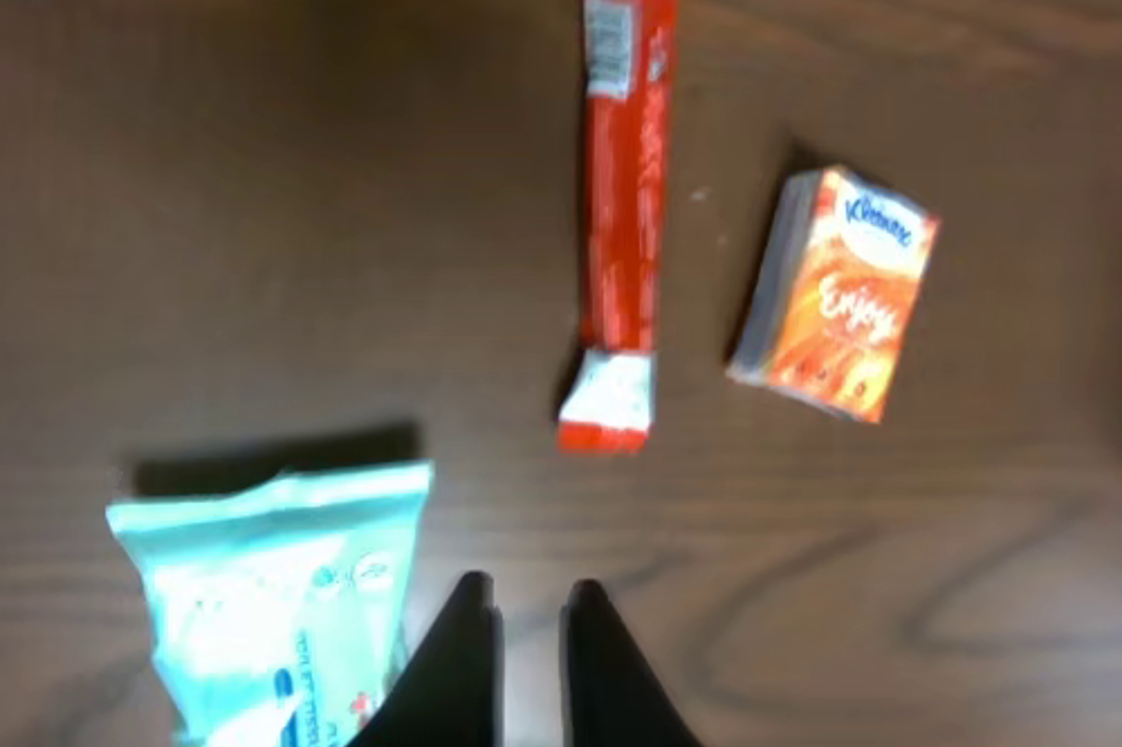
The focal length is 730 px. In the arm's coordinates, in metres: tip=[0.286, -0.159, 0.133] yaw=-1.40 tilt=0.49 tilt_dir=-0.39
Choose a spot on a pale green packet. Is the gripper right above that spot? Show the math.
Pale green packet: at (274, 564)
Going straight down, the gripper lands at: (414, 445)
Error right in the picture ≈ -0.042 m
Error up in the picture ≈ -0.029 m
Picture right, in the arm's axes = (cos(yaw), sin(yaw)) = (cos(-1.40), sin(-1.40)) = (0.170, -0.985)
Picture up, in the arm's axes = (-sin(yaw), cos(yaw)) = (0.985, 0.170)
Move = error right × picture right + error up × picture up = -0.042 × (0.170, -0.985) + (-0.029) × (0.985, 0.170) = (-0.036, 0.036) m
Target = tip + move = (0.286, -0.159) + (-0.036, 0.036) = (0.250, -0.123) m
Distance to move = √((-0.036)² + 0.036²) = 0.051 m
Lined up (within 0.02 m)? 0.051 ≥ 0.02, so no
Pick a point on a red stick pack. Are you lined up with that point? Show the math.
Red stick pack: at (609, 411)
Going straight down, the gripper lands at: (414, 445)
Error right in the picture ≈ 0.063 m
Error up in the picture ≈ 0.010 m
Picture right, in the arm's axes = (cos(yaw), sin(yaw)) = (cos(-1.40), sin(-1.40)) = (0.170, -0.985)
Picture up, in the arm's axes = (-sin(yaw), cos(yaw)) = (0.985, 0.170)
Move = error right × picture right + error up × picture up = 0.063 × (0.170, -0.985) + 0.010 × (0.985, 0.170) = (0.021, -0.060) m
Target = tip + move = (0.286, -0.159) + (0.021, -0.060) = (0.307, -0.219) m
Distance to move = √(0.021² + (-0.060)²) = 0.064 m
Lined up (within 0.02 m)? 0.064 ≥ 0.02, so no
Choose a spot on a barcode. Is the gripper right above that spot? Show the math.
Barcode: at (609, 12)
Going straight down, the gripper lands at: (414, 445)
Error right in the picture ≈ 0.062 m
Error up in the picture ≈ 0.142 m
Picture right, in the arm's axes = (cos(yaw), sin(yaw)) = (cos(-1.40), sin(-1.40)) = (0.170, -0.985)
Picture up, in the arm's axes = (-sin(yaw), cos(yaw)) = (0.985, 0.170)
Move = error right × picture right + error up × picture up = 0.062 × (0.170, -0.985) + 0.142 × (0.985, 0.170) = (0.150, -0.037) m
Target = tip + move = (0.286, -0.159) + (0.150, -0.037) = (0.436, -0.196) m
Distance to move = √(0.150² + (-0.037)²) = 0.154 m
Lined up (within 0.02 m)? 0.154 ≥ 0.02, so no
